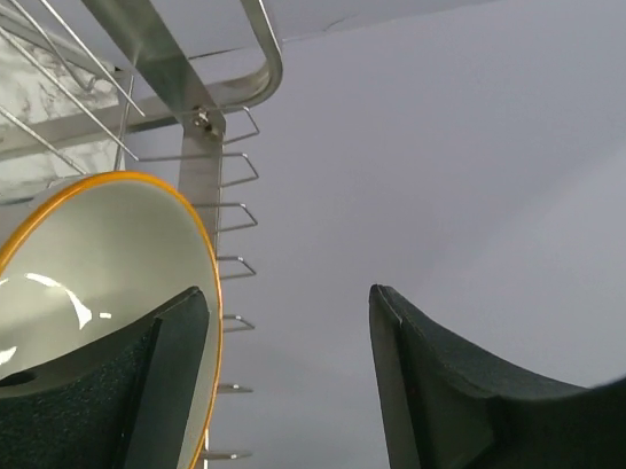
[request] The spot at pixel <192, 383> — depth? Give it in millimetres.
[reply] 130 millimetres
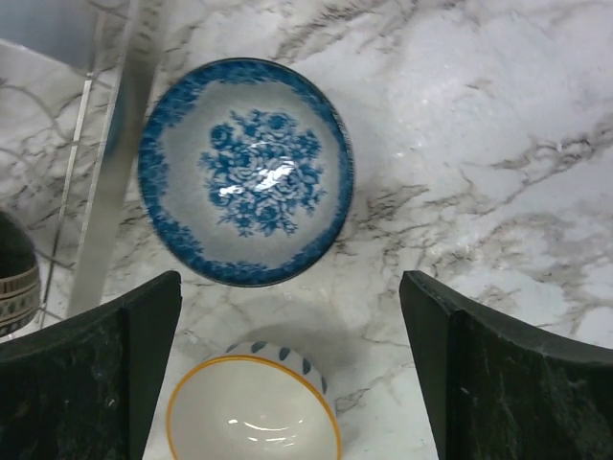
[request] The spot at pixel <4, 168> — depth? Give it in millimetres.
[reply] 284 millimetres
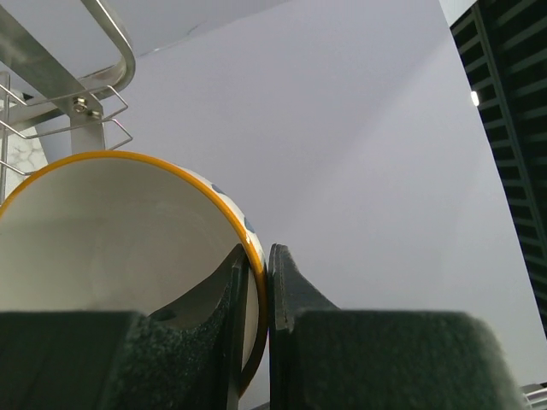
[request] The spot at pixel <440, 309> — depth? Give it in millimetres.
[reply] 758 millimetres
